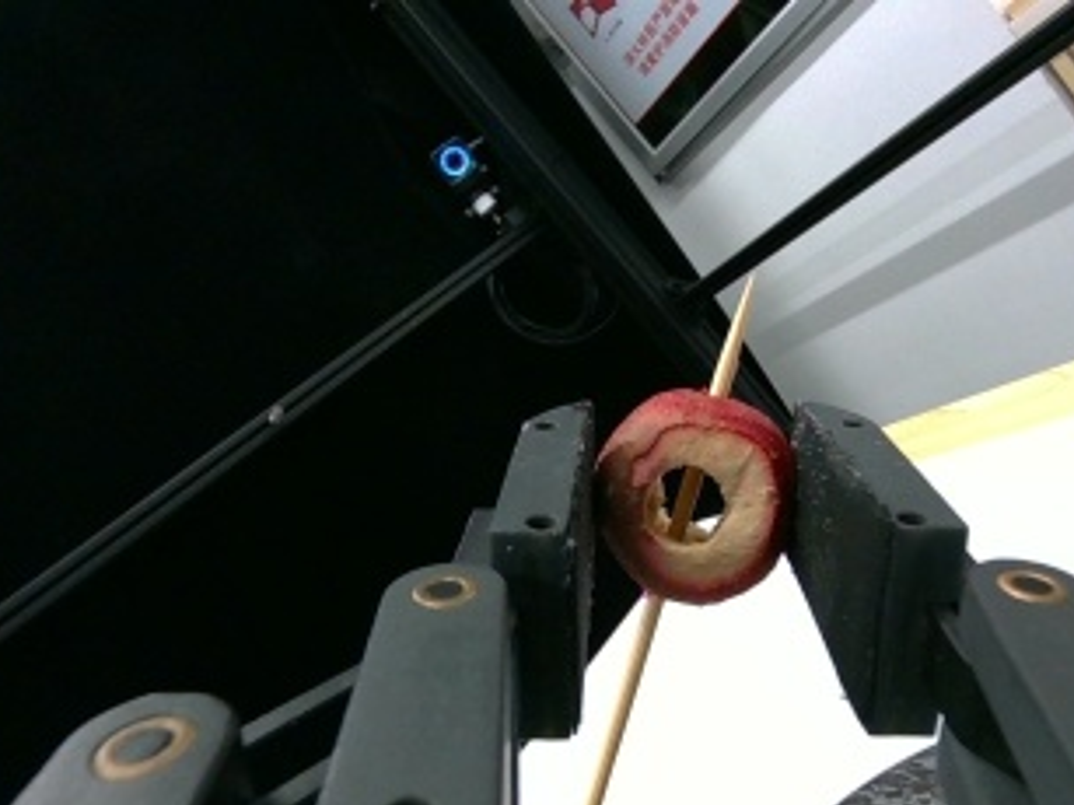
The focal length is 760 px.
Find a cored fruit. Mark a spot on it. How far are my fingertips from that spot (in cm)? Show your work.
Where the fingertips would meet: at (691, 463), depth ≈ 11.2 cm
Cored fruit: at (697, 428), depth ≈ 9.0 cm
Ahead = object depth - fingertip depth = 9.0 - 11.2 = -2.2 cm
Right of the fingertips ≈ -0.1 cm
Down from the fingertips ≈ -0.5 cm
Straight-line distance = √(ahead² + right² + down²) = √((-2.2)² + (-0.1)² + (-0.5)²) = 2.3 cm
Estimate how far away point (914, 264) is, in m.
1.503
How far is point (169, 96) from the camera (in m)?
1.235
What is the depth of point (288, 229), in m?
1.295
